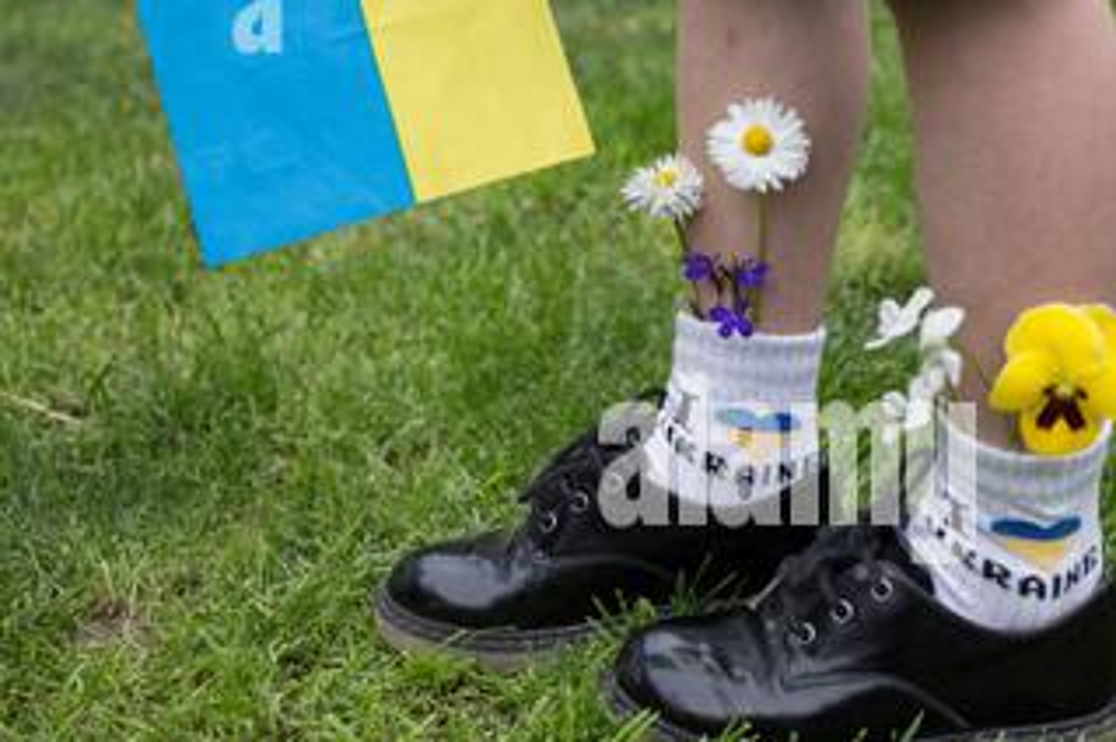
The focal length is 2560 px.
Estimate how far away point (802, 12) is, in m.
1.124
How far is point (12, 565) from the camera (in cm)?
126.4
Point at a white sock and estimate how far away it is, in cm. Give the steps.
Position in the image: (1012, 533)
Endpoints: (932, 484), (1096, 582)
Apparent size = sqrt((1096 - 932)^2 + (582 - 484)^2) = 191 px
True size ≈ 8.1 cm
Distance from the camera = focal length * true size / apparent size = 2560 * 8.1 / 191 = 108.6 cm
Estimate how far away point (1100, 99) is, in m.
1.034
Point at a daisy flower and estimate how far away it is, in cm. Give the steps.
Position in the image: (760, 145)
Endpoints: (711, 138), (806, 152)
Apparent size = sqrt((806 - 711)^2 + (152 - 138)^2) = 96 px
True size ≈ 4.1 cm
Distance from the camera = focal length * true size / apparent size = 2560 * 4.1 / 96 = 109.3 cm
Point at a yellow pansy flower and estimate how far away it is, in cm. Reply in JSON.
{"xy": [1068, 376], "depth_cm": 102.5}
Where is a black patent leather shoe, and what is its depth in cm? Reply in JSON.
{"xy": [876, 670], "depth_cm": 110.6}
